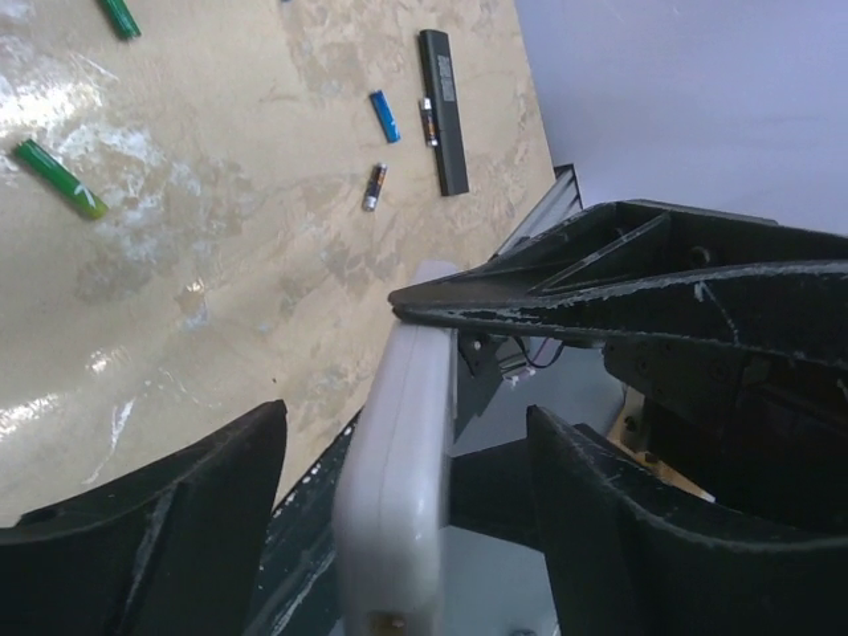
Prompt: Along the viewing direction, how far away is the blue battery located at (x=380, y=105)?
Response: 0.428 m

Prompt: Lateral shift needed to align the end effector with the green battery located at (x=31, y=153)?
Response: Left by 0.176 m

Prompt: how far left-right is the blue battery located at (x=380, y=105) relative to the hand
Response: Left by 0.032 m

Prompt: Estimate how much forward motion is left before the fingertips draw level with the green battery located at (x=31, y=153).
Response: 0.136 m

